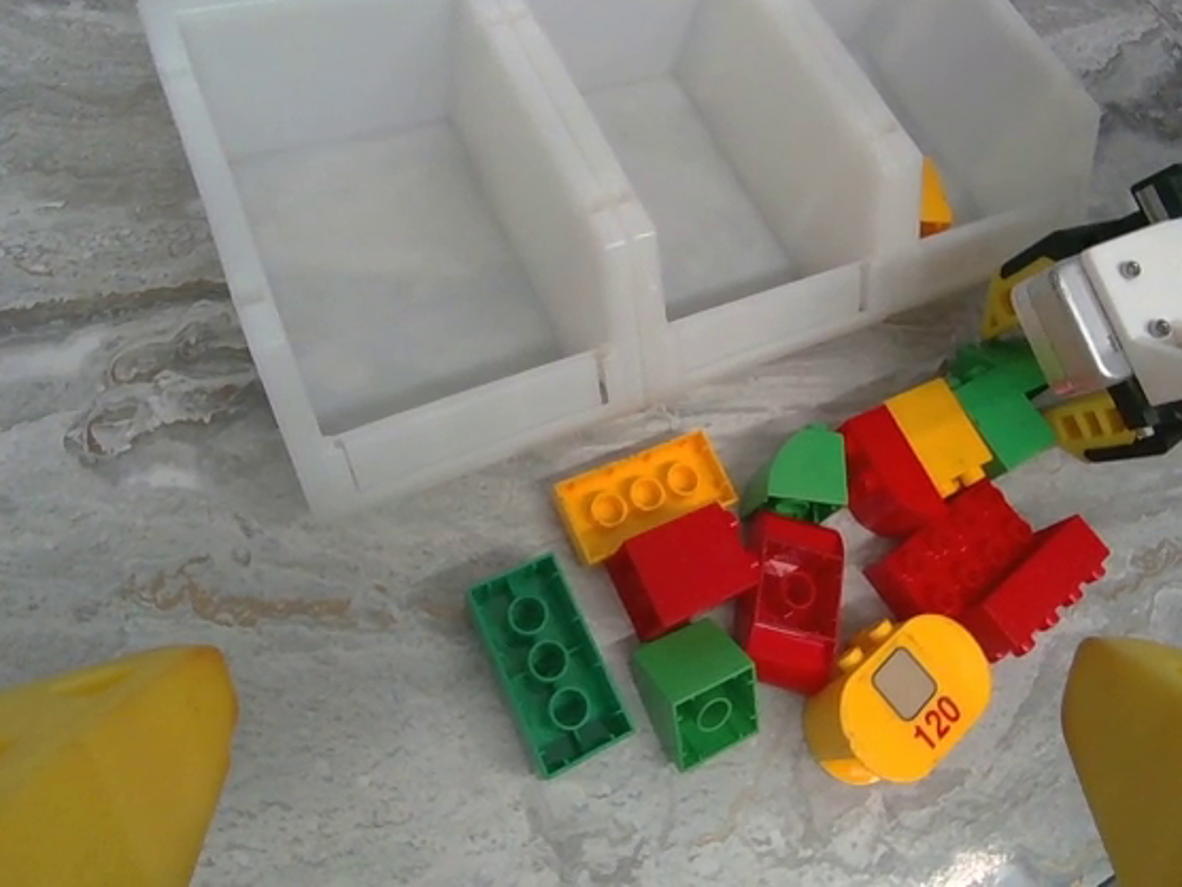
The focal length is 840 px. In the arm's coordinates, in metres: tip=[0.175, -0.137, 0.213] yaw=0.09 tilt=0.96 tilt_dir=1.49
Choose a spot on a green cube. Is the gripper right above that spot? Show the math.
Green cube: at (698, 688)
Going straight down, the gripper lands at: (499, 780)
Gap right in the image ≈ 0.059 m
Gap up in the image ≈ 0.026 m
Image right, in the arm's axes = (cos(yaw), sin(yaw)) = (cos(0.09), sin(0.09)) = (0.996, 0.090)
Image up, in the arm's axes = (-sin(yaw), cos(yaw)) = (-0.090, 0.996)
Move = gap right × image right + gap up × image up = 0.059 × (0.996, 0.090) + 0.026 × (-0.090, 0.996) = (0.056, 0.031) m
New position = tip + move = (0.175, -0.137) + (0.056, 0.031) = (0.231, -0.106) m
Distance to move = √(0.056² + 0.031²) = 0.064 m
Lined up (within 0.02 m)? 0.064 ≥ 0.02, so no
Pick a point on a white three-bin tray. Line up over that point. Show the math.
White three-bin tray: at (645, 273)
Going straight down, the gripper lands at: (499, 780)
Gap right in the image ≈ 0.033 m
Gap up in the image ≈ 0.154 m
Image right, in the arm's axes = (cos(yaw), sin(yaw)) = (cos(0.09), sin(0.09)) = (0.996, 0.090)
Image up, in the arm's axes = (-sin(yaw), cos(yaw)) = (-0.090, 0.996)
Move = gap right × image right + gap up × image up = 0.033 × (0.996, 0.090) + 0.154 × (-0.090, 0.996) = (0.019, 0.156) m
New position = tip + move = (0.175, -0.137) + (0.019, 0.156) = (0.194, 0.019) m
Distance to move = √(0.019² + 0.156²) = 0.157 m
Lined up already (within 0.02 m)? 0.157 ≥ 0.02, so no
